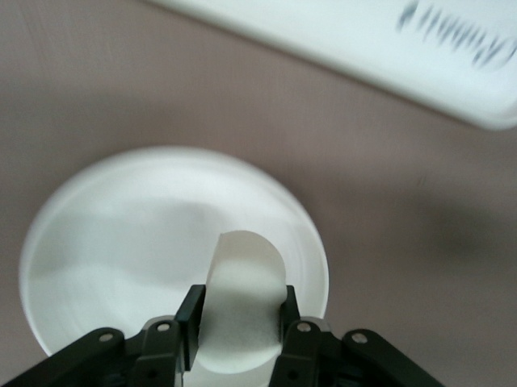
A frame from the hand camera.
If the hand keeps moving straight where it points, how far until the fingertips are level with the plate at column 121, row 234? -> 46 mm
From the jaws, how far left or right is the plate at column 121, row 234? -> Left by 82 mm
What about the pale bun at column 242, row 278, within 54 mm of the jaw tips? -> Yes
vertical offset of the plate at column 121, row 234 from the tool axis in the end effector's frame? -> Up by 34 mm
